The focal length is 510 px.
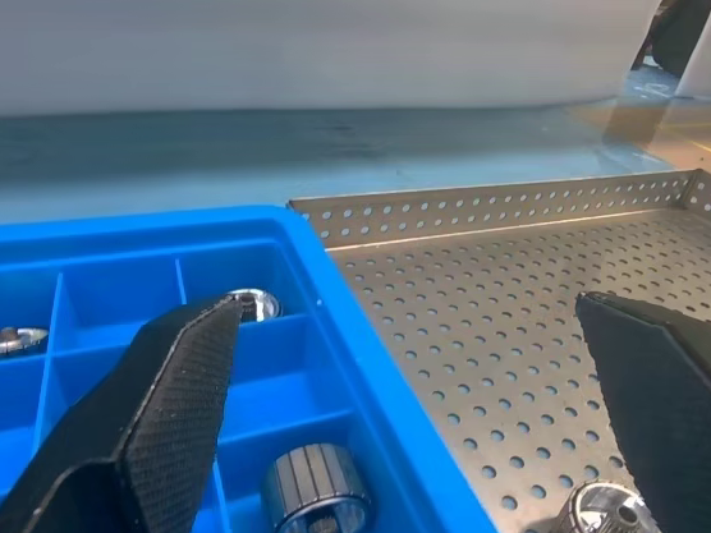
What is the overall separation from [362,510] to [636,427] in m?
0.112

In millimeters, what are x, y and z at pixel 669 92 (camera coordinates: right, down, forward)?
(585, -325, 918)

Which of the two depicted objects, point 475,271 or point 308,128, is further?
point 308,128

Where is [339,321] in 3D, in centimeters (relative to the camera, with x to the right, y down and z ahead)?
(-0.6, 2.2, 20.4)

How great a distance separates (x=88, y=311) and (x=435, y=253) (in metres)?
0.230

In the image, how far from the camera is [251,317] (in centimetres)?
24.5

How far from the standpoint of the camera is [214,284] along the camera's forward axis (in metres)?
0.258

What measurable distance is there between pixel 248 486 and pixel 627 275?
0.319m

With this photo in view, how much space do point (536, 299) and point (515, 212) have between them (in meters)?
0.102

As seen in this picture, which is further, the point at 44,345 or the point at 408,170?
the point at 408,170

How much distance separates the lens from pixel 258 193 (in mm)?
405

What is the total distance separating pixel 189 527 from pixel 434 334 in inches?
9.03

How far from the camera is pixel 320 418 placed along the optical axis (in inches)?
7.15

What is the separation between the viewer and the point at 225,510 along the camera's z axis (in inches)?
5.93

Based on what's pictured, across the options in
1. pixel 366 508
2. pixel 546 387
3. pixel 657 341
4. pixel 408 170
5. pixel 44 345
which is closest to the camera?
pixel 657 341

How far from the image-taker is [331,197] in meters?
0.336

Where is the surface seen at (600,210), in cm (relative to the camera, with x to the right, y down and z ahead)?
(22.0, -5.1, 44.7)

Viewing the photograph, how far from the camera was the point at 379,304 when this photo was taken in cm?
31.3

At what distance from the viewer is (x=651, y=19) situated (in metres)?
0.746

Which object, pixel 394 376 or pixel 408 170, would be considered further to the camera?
pixel 408 170

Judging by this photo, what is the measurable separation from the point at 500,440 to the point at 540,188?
0.238m

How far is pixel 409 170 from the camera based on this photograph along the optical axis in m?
0.479

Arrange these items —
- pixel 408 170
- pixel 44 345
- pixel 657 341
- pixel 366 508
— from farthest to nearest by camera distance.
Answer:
pixel 408 170, pixel 44 345, pixel 366 508, pixel 657 341
